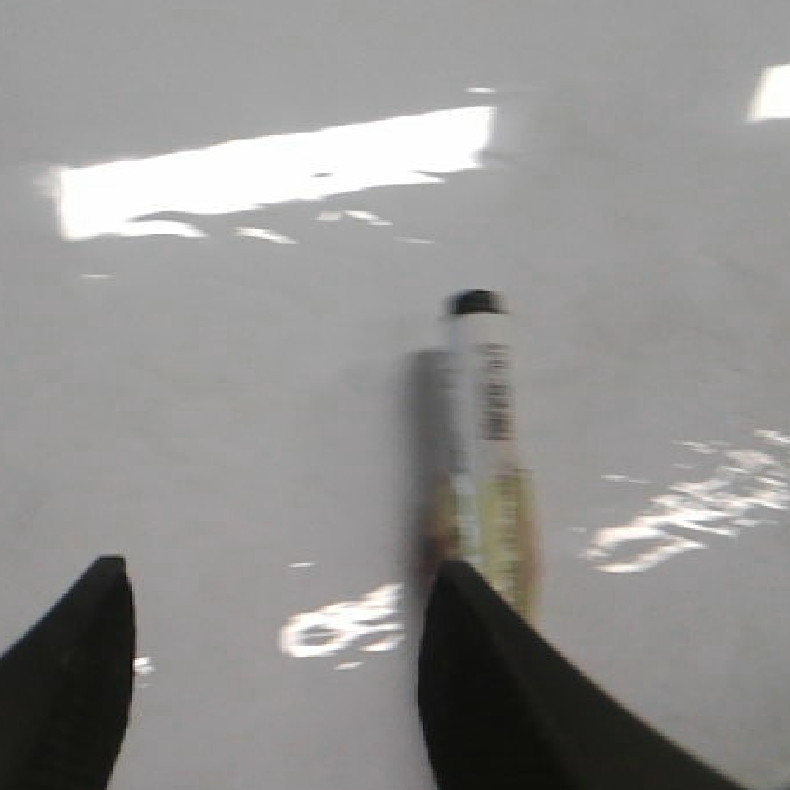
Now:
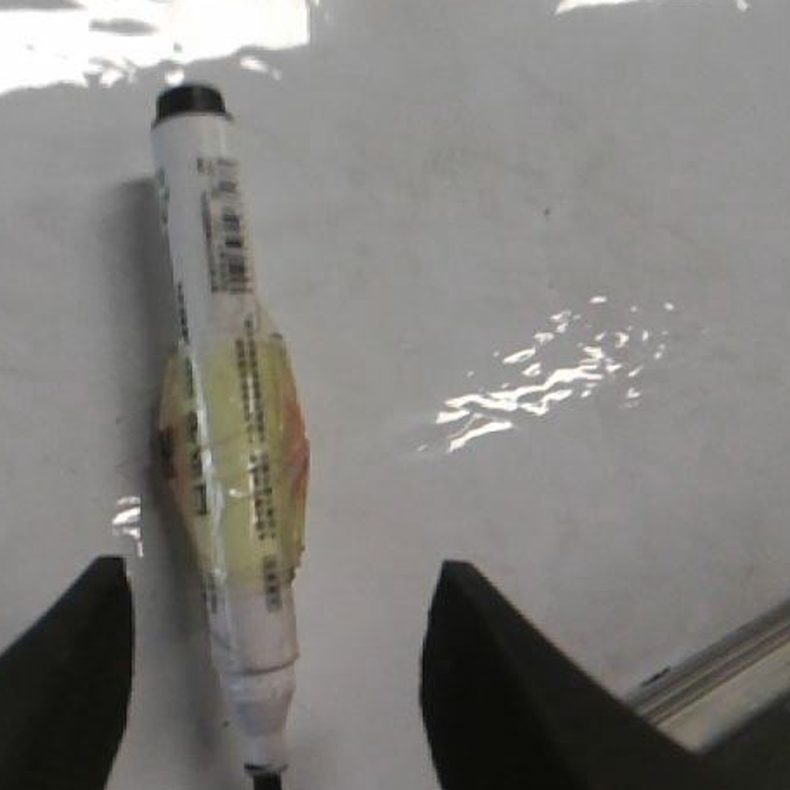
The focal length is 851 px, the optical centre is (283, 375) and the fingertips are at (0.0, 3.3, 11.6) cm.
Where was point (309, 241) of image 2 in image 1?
[546, 395]
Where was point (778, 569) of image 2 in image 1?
out of view
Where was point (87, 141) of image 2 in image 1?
[388, 324]
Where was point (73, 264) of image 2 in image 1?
[374, 412]
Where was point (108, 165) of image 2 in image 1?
[401, 341]
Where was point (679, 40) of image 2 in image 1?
out of view
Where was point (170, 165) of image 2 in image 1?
[459, 349]
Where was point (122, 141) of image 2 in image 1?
[413, 323]
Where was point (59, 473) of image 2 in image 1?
[357, 566]
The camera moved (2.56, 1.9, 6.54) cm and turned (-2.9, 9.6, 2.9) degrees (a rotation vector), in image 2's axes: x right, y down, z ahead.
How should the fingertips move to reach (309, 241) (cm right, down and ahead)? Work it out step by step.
In image 1: (546, 395)
Lens distortion: small
With the camera's turn undone = (546, 395) rotated by (2.9, -9.6, -2.9) degrees = (396, 343)
Parallax in y = 343 - 241 = 102 px
Pixels from centre = 343 - 375 = -32 px
Depth = (focal length * move down - pixels from centre * move ahead) / parallax = (851 * 1.9 - (-32) * 6.54) / 102 = (1616.9 - (-209.28)) / 102 = 1826.18 / 102 = 17.9 cm
Right of the camera = (x - centre x) * depth / focal length = (309 - 283) * 17.9 / 851 = 0.5 cm
Down from the camera = (y - centre y) * depth / focal length = (241 - 375) * 17.9 / 851 = -2.8 cm
Offset = (right, down, depth) - fingertips = (0.5, -2.8, 17.9) - (0.0, 3.3, 11.6) = (0.5, -6.1, 6.3) cm
Between the fingers? no
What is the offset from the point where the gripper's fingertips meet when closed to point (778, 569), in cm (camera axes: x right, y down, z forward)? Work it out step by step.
In image 1: out of view, so can't triangulate
Depth ≈ 22.5 cm
Right of the camera ≈ 12.9 cm
Down from the camera ≈ 5.0 cm
Offset = (right, down, depth) - fingertips = (12.9, 5.0, 22.5) - (0.0, 3.3, 11.6) = (12.9, 1.7, 10.9) cm
Between the fingers? no
